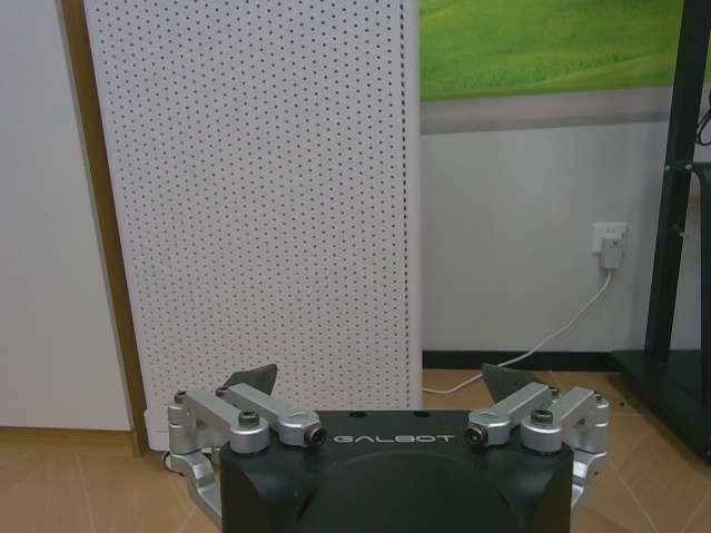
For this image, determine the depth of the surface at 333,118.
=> The depth is 70.8 cm.
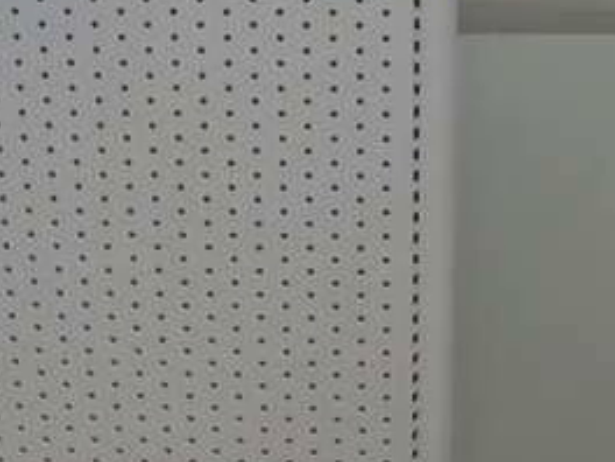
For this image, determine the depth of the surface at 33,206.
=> The depth is 63.7 cm.
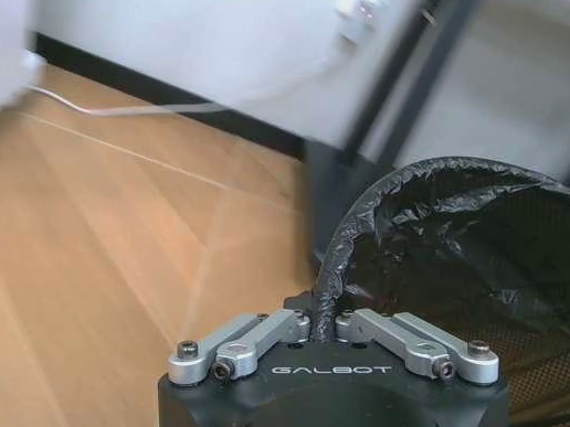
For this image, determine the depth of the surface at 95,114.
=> The depth is 89.4 cm.
